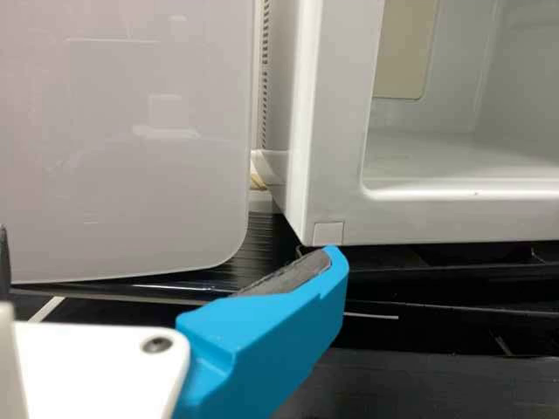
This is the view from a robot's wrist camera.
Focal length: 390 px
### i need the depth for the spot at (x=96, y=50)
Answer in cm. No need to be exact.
23 cm

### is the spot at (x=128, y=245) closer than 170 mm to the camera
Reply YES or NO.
NO

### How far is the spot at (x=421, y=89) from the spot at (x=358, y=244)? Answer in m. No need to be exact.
0.38 m

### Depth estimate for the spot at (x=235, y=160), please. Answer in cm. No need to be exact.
25 cm

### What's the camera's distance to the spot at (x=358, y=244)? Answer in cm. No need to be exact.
26 cm

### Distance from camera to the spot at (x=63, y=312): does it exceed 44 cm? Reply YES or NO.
NO

